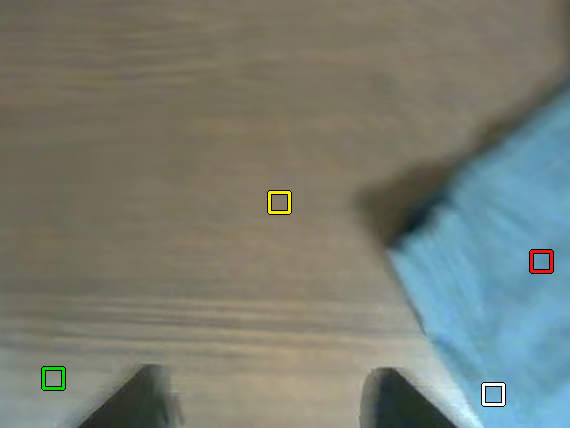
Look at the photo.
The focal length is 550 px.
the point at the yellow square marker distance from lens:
33.5 cm
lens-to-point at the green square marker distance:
36.1 cm
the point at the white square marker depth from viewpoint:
32.7 cm
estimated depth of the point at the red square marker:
31.8 cm
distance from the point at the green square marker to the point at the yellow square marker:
19.2 cm
